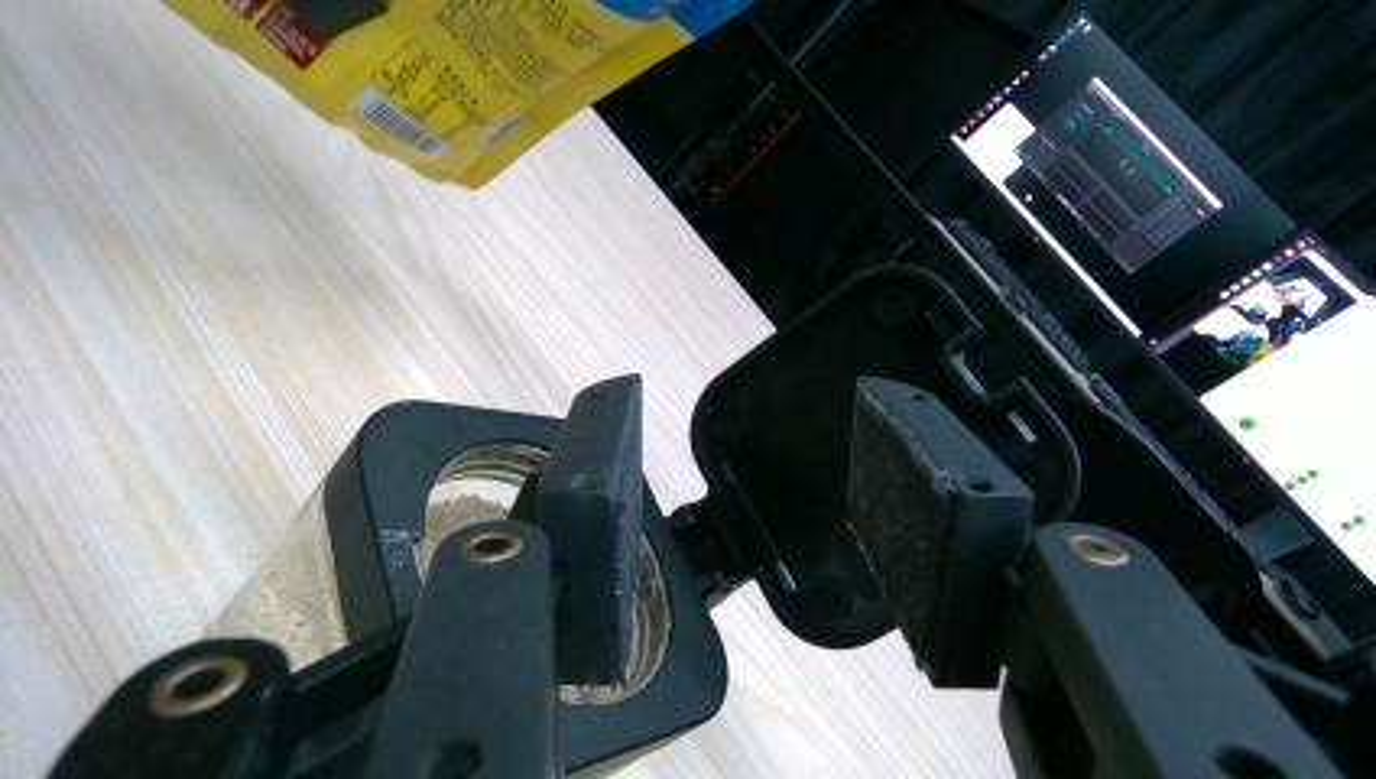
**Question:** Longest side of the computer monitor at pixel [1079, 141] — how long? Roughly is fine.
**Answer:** 24 in.

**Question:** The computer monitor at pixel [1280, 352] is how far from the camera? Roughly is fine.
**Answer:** 57 in.

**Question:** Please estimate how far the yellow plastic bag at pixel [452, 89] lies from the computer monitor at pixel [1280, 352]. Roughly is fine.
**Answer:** 70 in.

